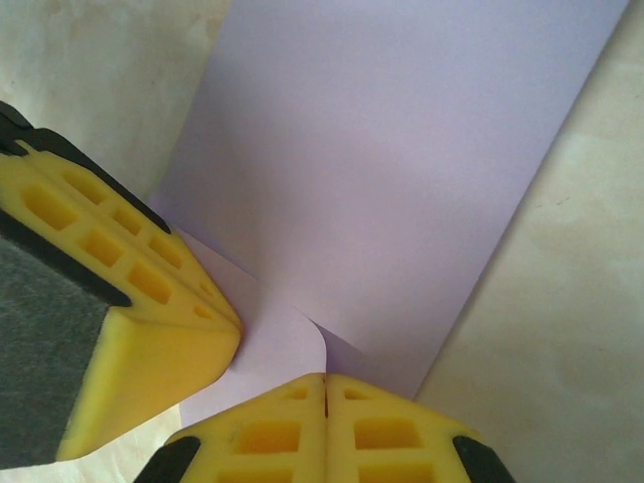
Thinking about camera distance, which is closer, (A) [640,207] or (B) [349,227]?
(A) [640,207]

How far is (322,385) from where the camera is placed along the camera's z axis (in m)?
0.083

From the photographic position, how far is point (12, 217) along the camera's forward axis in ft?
0.209

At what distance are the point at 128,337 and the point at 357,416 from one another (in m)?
0.043

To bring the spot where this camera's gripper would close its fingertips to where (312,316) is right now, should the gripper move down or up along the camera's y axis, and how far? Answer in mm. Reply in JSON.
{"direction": "up", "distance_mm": 18}

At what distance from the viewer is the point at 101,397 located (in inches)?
2.84

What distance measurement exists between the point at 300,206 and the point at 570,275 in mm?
62

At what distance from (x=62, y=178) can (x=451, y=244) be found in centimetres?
8.6

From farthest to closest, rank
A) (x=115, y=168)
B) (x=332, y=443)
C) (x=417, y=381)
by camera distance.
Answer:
(x=115, y=168)
(x=417, y=381)
(x=332, y=443)

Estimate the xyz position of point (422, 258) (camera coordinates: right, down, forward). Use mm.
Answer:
(22, 3, 87)

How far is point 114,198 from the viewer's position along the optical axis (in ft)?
0.325

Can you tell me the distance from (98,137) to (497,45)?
0.440 feet

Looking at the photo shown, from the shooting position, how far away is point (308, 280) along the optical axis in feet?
0.328

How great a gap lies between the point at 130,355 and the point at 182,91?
8.7 cm

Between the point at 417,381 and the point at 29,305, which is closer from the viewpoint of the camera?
the point at 29,305

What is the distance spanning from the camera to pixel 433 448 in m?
0.061

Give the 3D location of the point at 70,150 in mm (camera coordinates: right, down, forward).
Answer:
(-64, -24, 100)

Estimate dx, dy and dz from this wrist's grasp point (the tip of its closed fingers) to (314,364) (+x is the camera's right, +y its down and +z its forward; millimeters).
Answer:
(-3, -6, 5)

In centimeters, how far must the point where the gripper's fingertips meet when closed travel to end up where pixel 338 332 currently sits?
1.5

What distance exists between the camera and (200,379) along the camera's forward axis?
96 mm

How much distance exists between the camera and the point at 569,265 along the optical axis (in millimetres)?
74

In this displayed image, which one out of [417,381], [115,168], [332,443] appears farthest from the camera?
[115,168]

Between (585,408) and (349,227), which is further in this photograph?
(349,227)

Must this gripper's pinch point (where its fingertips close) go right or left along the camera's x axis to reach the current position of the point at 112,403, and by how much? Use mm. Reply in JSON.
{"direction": "left", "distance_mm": 40}

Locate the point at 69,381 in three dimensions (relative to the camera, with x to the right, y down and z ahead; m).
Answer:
(-0.045, 0.024, 0.070)

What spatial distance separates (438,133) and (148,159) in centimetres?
9.4

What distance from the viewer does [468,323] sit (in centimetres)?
8.2
